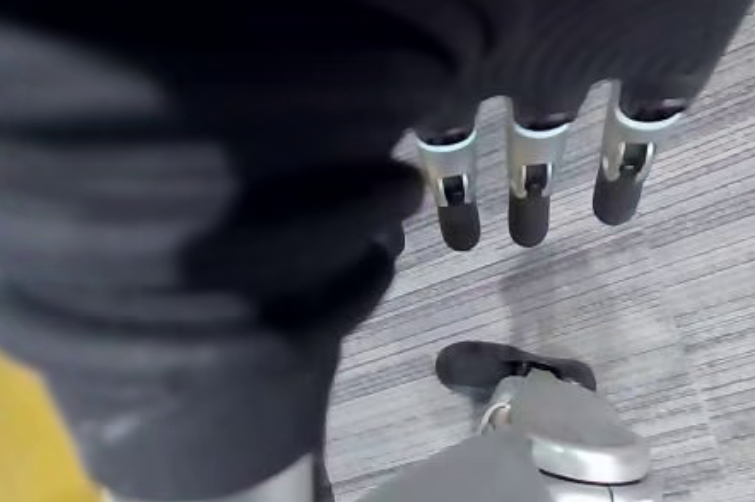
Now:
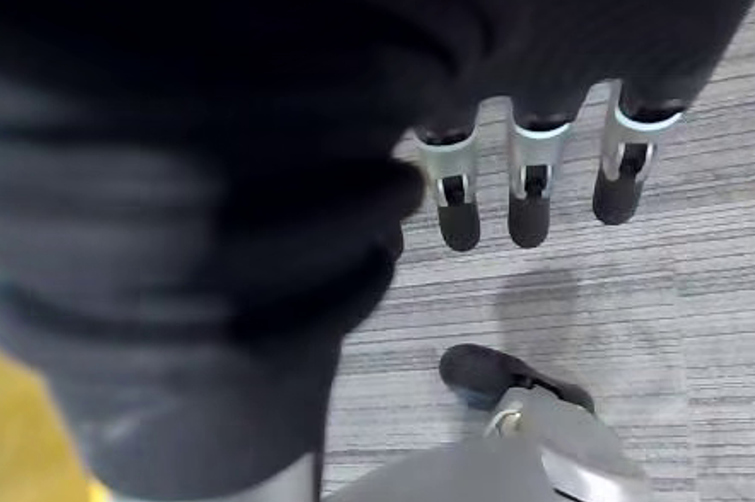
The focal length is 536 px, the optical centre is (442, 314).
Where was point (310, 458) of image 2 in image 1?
on the gripper
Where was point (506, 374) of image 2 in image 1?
[503, 364]
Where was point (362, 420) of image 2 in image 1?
[374, 440]
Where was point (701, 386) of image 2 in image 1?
[694, 331]
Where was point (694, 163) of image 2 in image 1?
hidden
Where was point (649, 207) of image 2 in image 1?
hidden
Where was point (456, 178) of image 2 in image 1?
on the gripper
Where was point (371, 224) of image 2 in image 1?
on the gripper
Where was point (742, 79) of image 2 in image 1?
hidden
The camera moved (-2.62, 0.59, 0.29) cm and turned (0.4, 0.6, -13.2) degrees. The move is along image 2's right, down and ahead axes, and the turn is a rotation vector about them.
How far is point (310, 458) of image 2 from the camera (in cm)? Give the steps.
Match in image 1: it moves with the camera, so can't triangulate
Depth ≈ 7.6 cm
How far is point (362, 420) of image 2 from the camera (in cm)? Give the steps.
Match in image 1: (374, 440)
Lens distortion: small
Without the rotation = (374, 440) rotated by (-0.4, -0.6, 13.2) degrees = (341, 425)
Shift in x = 341 − 362 = -21 px
Pixels from centre = 341 − 442 = -101 px
Depth = (focal length × move right − pixels from centre × move ahead) ÷ shift = (536 × (-2.62) − (-101) × 0.29) ÷ (-21) = (-1404.32 − (-29.29)) ÷ (-21) = -1375.03 ÷ (-21) = 65.5 cm
